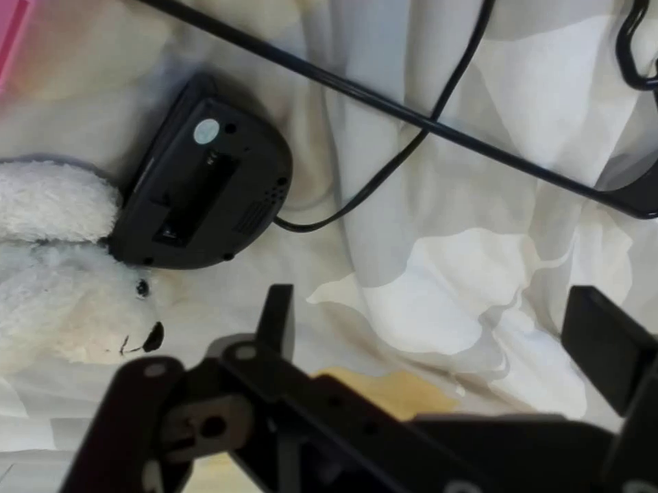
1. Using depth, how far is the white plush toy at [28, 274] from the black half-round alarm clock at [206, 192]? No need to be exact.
About 83 mm
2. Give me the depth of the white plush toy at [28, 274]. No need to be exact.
About 217 mm
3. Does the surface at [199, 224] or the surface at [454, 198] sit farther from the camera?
The surface at [454, 198]
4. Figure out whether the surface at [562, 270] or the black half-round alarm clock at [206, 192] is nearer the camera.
The black half-round alarm clock at [206, 192]
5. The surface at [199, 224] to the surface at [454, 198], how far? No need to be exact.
About 149 mm
